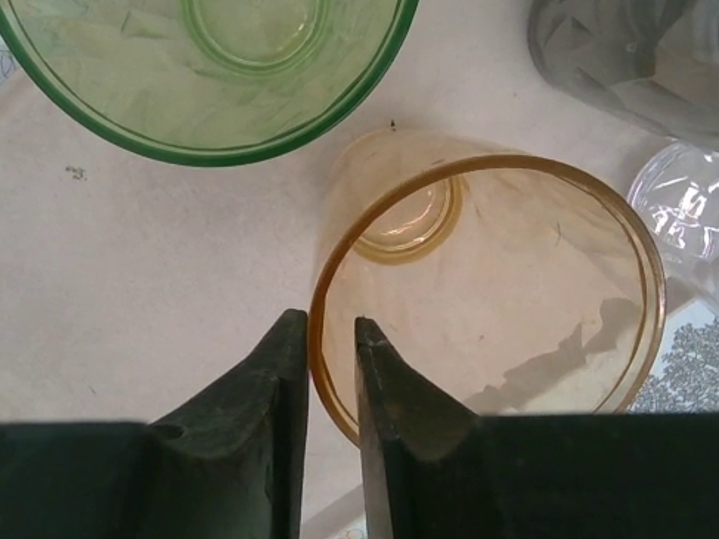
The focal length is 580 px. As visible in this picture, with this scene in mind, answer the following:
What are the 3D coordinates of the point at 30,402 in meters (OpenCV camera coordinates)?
(-0.167, 0.067, 0.284)

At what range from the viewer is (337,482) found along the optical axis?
1.046ft

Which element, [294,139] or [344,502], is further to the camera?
[344,502]

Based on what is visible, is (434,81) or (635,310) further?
(434,81)

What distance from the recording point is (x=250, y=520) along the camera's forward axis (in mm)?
57

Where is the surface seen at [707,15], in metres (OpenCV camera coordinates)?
(0.072, -0.053, 0.121)

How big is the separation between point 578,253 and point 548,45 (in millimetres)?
105

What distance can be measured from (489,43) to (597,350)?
0.148 m

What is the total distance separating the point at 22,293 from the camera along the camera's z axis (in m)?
0.263

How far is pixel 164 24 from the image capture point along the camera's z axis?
0.743ft

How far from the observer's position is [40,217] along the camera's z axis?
25.2 centimetres

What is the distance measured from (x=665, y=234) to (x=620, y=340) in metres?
0.161

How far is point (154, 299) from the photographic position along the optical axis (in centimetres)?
27.1

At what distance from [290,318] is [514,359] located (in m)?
0.069

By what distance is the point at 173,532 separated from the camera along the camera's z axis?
0.039 metres

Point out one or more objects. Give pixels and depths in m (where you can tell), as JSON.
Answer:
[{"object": "pale pink tray", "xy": [111, 281], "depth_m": 0.266}, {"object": "amber tumbler", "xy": [493, 287]}, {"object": "smoky grey tumbler", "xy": [626, 30], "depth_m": 0.157}, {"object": "green tumbler", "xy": [200, 16], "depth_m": 0.227}, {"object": "clear tumbler", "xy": [715, 213]}]

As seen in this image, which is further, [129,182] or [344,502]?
[344,502]

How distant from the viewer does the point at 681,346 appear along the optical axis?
0.312 m
